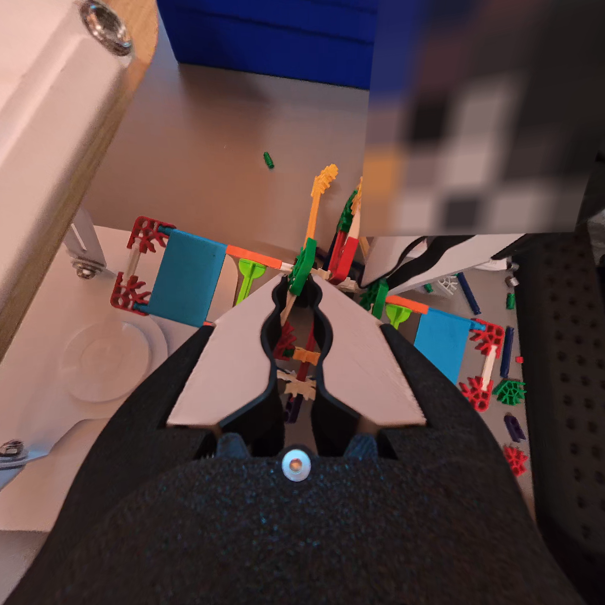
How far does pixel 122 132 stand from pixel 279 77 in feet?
0.640

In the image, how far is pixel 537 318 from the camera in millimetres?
272

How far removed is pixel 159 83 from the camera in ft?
0.926

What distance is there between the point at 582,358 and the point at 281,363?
0.311 m

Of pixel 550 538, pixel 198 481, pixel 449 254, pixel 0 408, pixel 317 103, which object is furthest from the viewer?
pixel 317 103

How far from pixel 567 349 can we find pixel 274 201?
1.121ft

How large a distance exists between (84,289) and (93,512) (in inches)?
8.69

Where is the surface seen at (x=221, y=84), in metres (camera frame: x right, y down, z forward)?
(-0.095, -0.254, 0.296)

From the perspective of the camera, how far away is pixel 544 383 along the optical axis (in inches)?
9.98

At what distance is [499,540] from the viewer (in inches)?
1.65

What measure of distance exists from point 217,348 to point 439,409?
6.7cm

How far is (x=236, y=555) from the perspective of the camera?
0.132ft

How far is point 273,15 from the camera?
9.89 inches

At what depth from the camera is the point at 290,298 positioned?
14.7cm

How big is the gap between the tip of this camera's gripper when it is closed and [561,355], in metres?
0.295

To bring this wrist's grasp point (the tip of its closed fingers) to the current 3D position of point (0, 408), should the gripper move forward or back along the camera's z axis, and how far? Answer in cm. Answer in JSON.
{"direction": "forward", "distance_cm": 3.0}

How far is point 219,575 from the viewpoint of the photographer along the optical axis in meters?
0.038

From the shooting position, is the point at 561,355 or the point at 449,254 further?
the point at 561,355

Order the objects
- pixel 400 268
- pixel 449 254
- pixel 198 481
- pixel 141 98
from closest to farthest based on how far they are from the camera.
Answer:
pixel 198 481, pixel 449 254, pixel 400 268, pixel 141 98

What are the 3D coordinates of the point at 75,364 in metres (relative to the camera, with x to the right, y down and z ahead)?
(-0.172, 0.047, 0.192)

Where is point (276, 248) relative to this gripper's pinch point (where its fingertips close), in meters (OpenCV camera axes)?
(-0.026, -0.039, 0.105)

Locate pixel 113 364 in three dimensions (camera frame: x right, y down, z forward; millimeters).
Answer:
(-146, 48, 197)

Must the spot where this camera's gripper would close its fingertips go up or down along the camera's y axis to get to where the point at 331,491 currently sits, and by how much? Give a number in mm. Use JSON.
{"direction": "down", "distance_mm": 51}

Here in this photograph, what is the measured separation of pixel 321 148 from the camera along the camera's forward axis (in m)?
0.298

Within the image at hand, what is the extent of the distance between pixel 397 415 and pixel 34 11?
0.152 meters

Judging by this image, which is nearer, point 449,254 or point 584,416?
point 449,254

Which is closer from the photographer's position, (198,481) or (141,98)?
(198,481)
